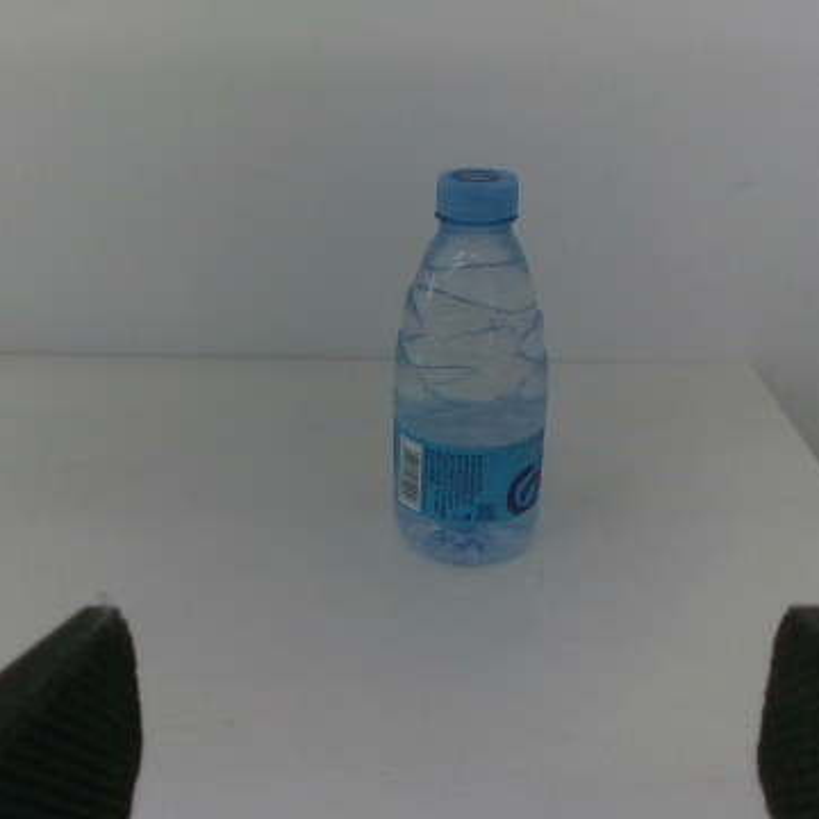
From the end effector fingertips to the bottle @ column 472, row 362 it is 11.6 inches.
